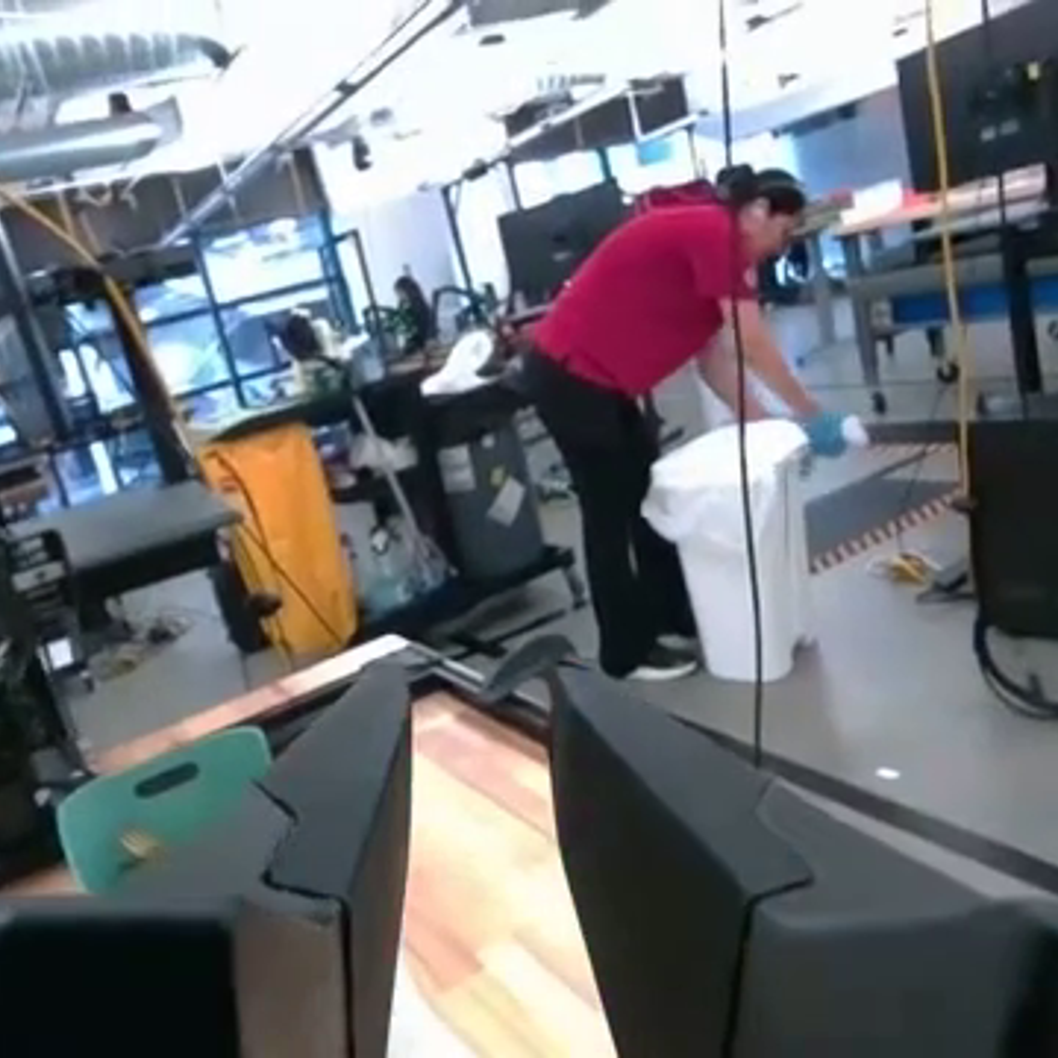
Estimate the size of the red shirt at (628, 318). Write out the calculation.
Physical size ≈ 50.0 cm
Opposite edges: (573, 371), (731, 221)
Apparent size = √((731 − 573)² + (371 − 221)²) = 218 px
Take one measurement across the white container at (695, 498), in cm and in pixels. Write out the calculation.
Physical size ≈ 63.9 cm
Opposite edges: (724, 428), (729, 678)
Apparent size = √((729 − 724)² + (678 − 428)²) = 250 px
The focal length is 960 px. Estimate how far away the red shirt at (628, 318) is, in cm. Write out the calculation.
Depth = focal length × physical size ÷ apparent size = 960 × 50.0 ÷ 218 = 220.2 cm
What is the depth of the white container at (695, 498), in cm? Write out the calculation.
Depth = focal length × physical size ÷ apparent size = 960 × 63.9 ÷ 250 = 245.4 cm
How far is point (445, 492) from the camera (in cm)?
309.0
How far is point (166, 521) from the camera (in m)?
1.250
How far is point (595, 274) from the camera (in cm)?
229.6
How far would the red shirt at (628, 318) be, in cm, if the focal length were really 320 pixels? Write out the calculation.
Depth = focal length × physical size ÷ apparent size = 320 × 50.0 ÷ 218 = 73.4 cm
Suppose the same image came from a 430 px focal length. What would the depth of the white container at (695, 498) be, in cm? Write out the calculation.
Depth = focal length × physical size ÷ apparent size = 430 × 63.9 ÷ 250 = 109.9 cm
